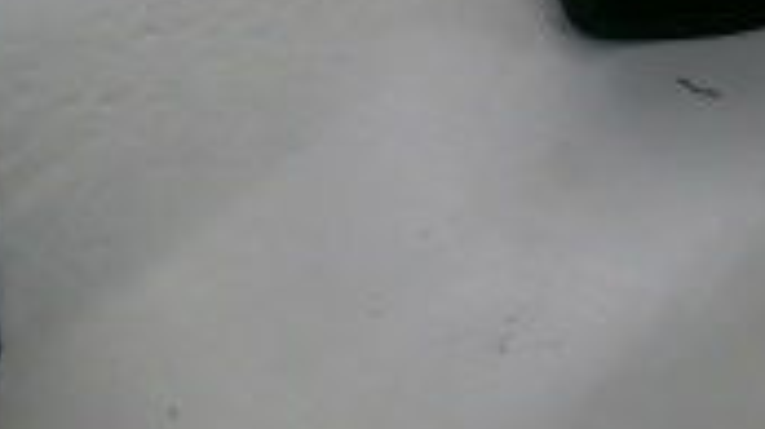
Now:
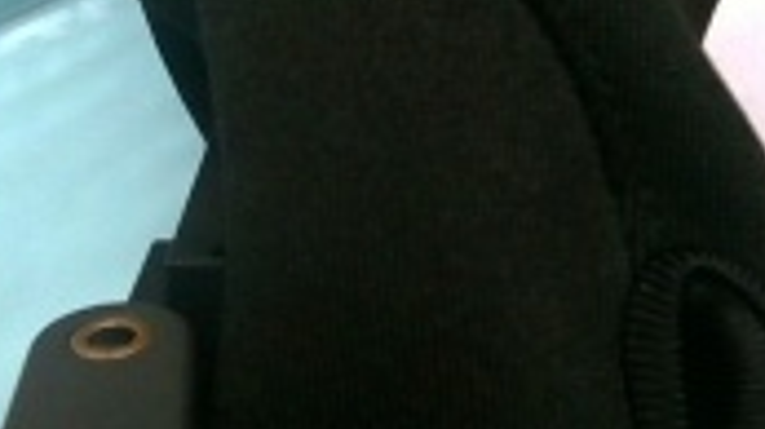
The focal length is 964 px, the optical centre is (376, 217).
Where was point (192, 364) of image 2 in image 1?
on the gripper
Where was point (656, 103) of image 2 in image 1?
moved
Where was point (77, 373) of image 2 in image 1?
on the gripper
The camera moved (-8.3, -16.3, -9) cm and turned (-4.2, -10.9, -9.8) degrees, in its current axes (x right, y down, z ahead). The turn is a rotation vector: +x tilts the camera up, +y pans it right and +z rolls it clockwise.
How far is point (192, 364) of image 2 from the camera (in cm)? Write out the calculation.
Same point in image 1: it moves with the camera, so can't triangulate
Depth ≈ 7.7 cm
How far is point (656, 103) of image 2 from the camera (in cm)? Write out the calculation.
Same point in image 1: it moved, so can't triangulate
Depth ≈ 7.6 cm
